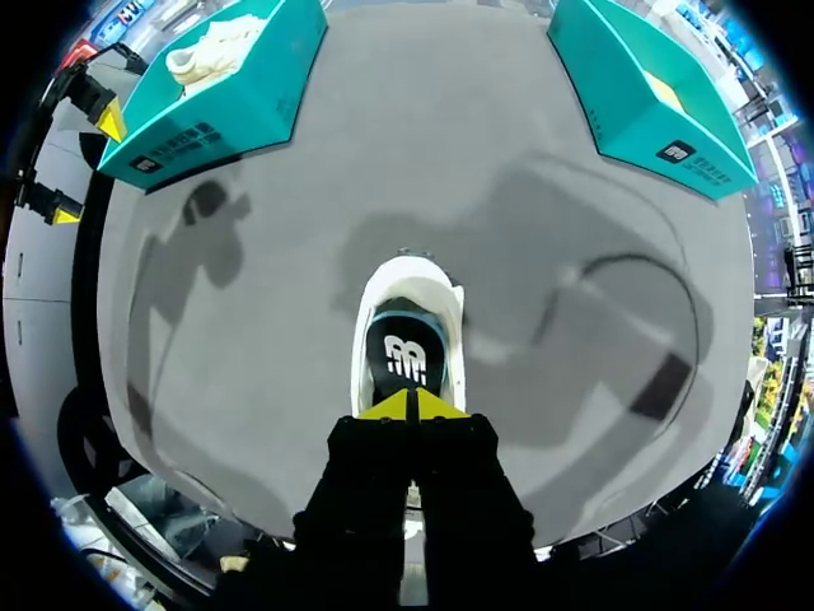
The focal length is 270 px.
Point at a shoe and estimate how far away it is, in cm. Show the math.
Location: (408, 331)
Opposite edges: (354, 336), (461, 336)
Size in the image = 461 - 354 = 107 px
Actual size ≈ 7.6 cm
Depth = focal length · actual size / size in the image = 270 · 7.6 / 107 = 19.2 cm
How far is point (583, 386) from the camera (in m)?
0.260
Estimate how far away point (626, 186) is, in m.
0.261
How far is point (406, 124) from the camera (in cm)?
27.7
